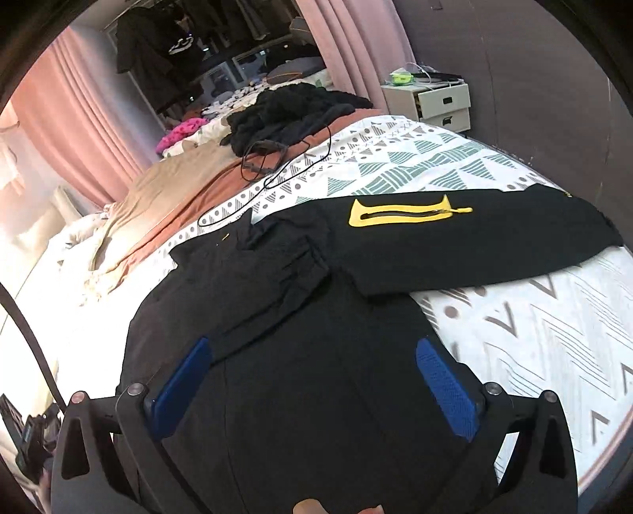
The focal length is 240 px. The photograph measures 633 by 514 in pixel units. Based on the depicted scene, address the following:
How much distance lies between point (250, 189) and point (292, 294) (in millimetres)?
445

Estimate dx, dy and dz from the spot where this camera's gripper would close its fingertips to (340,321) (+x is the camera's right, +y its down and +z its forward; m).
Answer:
(0.030, 0.026, 0.145)

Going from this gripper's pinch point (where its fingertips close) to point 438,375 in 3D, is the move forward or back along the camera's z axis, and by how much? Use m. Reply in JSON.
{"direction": "back", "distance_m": 0.044}

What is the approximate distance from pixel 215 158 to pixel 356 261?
820mm

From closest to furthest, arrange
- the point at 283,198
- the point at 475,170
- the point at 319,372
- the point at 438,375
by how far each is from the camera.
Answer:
1. the point at 438,375
2. the point at 319,372
3. the point at 475,170
4. the point at 283,198

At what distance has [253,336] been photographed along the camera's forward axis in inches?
12.13

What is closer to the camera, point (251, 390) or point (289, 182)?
point (251, 390)

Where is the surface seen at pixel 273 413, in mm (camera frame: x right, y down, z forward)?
(-42, 153, 221)

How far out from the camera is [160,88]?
116.3cm

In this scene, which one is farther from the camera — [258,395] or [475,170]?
[475,170]

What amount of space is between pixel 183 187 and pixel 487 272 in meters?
1.04

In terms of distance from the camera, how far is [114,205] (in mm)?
1184

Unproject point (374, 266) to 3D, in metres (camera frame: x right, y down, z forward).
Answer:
(0.075, 0.001, 0.299)

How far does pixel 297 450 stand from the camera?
181 millimetres

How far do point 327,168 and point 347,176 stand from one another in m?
0.08

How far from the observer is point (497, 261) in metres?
0.22

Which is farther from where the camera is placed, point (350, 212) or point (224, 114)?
point (224, 114)

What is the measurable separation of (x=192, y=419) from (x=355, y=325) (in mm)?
249

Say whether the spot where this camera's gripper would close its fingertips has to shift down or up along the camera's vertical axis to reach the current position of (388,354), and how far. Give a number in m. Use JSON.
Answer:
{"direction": "down", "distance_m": 0.049}

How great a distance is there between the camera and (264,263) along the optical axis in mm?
400

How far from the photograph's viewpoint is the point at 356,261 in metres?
0.32

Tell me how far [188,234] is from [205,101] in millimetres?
1989

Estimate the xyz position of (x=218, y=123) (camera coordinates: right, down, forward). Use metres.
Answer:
(-0.606, -0.907, 1.298)

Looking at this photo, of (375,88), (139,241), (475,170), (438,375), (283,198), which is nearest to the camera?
(438,375)

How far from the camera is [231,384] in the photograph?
270 mm

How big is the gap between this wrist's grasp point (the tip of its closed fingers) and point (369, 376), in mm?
118

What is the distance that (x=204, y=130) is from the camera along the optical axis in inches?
51.20
